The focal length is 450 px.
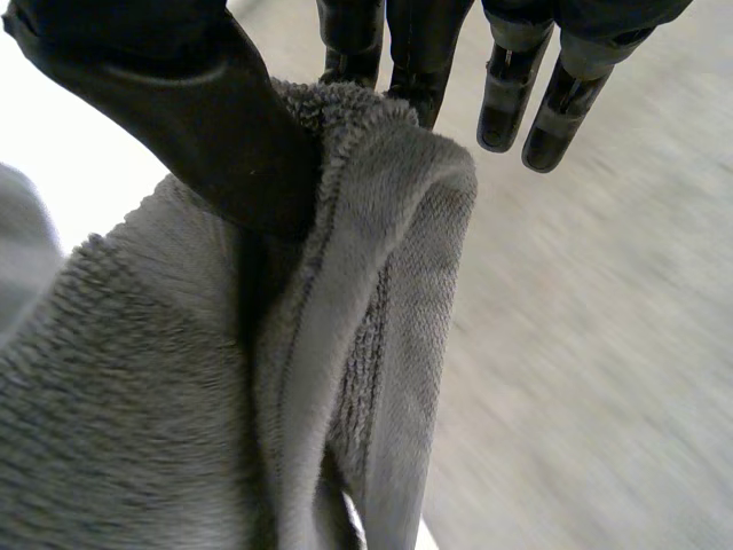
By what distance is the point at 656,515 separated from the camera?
466mm

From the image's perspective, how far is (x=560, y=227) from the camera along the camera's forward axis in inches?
21.70

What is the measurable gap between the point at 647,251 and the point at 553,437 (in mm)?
238

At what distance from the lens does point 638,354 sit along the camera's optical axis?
497 millimetres

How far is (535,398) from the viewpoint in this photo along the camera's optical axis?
0.53 metres

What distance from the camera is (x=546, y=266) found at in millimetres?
549

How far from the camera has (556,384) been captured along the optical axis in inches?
20.57

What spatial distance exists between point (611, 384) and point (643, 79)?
369 mm

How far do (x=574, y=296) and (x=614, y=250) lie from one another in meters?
0.07

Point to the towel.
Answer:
(230, 391)

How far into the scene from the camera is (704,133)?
0.51 m

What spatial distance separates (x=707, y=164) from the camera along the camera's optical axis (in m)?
0.50

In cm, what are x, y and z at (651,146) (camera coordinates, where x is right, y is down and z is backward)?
(34.1, -14.8, -52.9)

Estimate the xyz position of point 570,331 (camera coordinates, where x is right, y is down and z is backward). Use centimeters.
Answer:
(24.4, 7.1, -52.7)

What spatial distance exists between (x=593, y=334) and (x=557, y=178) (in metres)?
0.20
